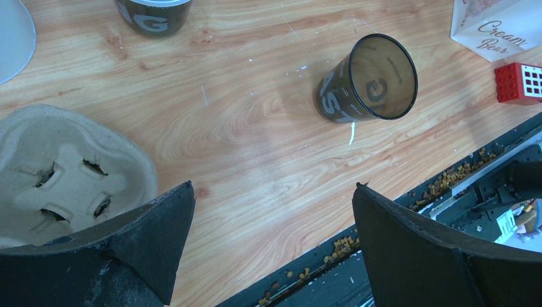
Query: how far away is the point at (x=43, y=158) from the camera in this shot
I need it in centimeters. Round it. Digits only.
Result: 20
Query: From the camera, how far is the point at (x=207, y=271), in centimeters? Round it. Digits only.
Result: 29
Query: What's the distance to the point at (x=298, y=55) from the camera position, in centimeters? Round it. Digits only.
Result: 35
Query: If I'm looking through this camera, how far away is the point at (x=297, y=194), in centimeters? Round it. Digits only.
Result: 33
